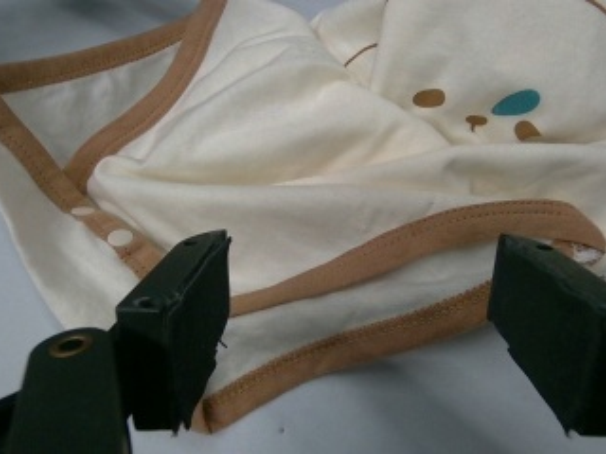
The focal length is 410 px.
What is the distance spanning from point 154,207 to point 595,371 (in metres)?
0.145

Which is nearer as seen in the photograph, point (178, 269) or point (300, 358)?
point (178, 269)

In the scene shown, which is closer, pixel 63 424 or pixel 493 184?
pixel 63 424

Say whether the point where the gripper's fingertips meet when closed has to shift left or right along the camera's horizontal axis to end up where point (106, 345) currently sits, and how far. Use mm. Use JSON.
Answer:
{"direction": "left", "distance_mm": 43}

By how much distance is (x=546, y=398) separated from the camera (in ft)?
0.242

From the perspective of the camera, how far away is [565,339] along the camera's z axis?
6.9 cm

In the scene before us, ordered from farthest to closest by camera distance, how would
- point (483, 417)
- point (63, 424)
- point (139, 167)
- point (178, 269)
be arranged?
1. point (139, 167)
2. point (483, 417)
3. point (178, 269)
4. point (63, 424)

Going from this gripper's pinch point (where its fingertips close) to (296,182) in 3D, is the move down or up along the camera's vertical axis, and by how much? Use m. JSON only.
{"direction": "up", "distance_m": 0.023}

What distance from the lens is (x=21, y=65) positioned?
0.182 metres

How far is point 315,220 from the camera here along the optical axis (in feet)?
0.469

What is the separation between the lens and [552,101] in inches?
5.45

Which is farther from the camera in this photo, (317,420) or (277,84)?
(277,84)

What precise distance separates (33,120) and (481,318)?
20.7 cm

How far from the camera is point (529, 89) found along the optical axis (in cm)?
14.0

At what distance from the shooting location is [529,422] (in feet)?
0.381

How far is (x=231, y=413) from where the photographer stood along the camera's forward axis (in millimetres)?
131

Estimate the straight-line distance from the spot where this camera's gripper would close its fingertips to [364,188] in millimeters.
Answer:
35

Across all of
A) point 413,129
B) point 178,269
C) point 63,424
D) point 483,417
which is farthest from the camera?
point 413,129

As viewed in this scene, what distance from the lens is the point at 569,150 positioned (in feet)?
0.423

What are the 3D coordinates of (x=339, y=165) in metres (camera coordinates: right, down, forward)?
(0.014, -0.023, 0.153)

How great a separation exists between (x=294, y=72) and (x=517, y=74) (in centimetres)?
8.1

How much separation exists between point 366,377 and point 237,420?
0.141 ft

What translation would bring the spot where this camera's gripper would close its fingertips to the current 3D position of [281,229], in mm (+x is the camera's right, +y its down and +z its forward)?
(-21, -6, 35)

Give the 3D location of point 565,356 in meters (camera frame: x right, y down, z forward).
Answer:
(0.045, 0.022, 0.069)

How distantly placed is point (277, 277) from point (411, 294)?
1.88 inches

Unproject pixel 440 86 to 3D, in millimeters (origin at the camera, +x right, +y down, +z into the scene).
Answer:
(51, -52, 149)

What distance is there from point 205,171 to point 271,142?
0.028 m
